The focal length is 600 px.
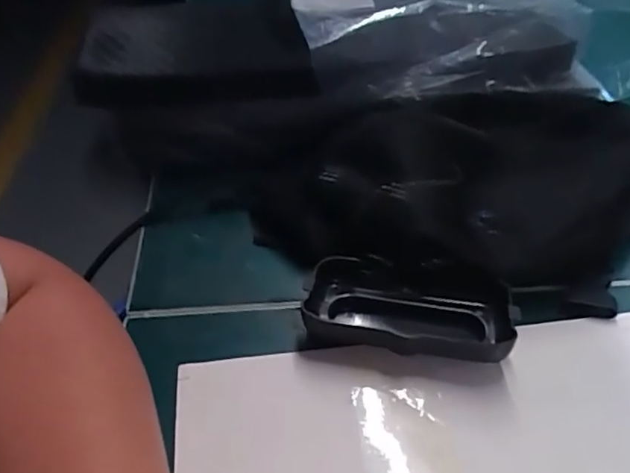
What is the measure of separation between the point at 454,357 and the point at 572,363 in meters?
0.065

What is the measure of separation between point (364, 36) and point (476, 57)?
84 mm

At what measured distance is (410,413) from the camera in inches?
11.73

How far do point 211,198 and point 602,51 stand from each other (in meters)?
0.299

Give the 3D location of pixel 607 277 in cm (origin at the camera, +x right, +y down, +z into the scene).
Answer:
(17.7, 2.5, 36.0)

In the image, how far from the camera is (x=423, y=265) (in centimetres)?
34.3

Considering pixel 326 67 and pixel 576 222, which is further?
pixel 326 67

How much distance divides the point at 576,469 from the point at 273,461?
0.476 ft

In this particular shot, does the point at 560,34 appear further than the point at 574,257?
Yes

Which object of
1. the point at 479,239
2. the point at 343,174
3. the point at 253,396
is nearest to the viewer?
the point at 253,396

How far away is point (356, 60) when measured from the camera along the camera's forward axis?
40.5 centimetres

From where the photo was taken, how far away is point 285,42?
415mm

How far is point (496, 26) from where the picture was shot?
40.0 centimetres

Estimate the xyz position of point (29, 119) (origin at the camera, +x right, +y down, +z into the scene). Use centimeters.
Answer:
(-24.6, -10.1, 51.5)

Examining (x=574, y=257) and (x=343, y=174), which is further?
(x=343, y=174)

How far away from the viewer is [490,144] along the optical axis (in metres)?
0.427

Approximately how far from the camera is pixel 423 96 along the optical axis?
0.425 metres

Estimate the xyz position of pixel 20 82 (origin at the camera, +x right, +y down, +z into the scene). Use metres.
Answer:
(-0.247, -0.129, 0.500)

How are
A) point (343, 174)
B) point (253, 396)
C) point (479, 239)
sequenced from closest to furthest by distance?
point (253, 396) < point (479, 239) < point (343, 174)

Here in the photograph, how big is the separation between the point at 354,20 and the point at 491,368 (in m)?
0.236

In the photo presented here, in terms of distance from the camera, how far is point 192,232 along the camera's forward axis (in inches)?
15.93

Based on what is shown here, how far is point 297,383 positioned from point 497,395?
0.104m

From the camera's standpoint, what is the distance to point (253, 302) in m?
0.358
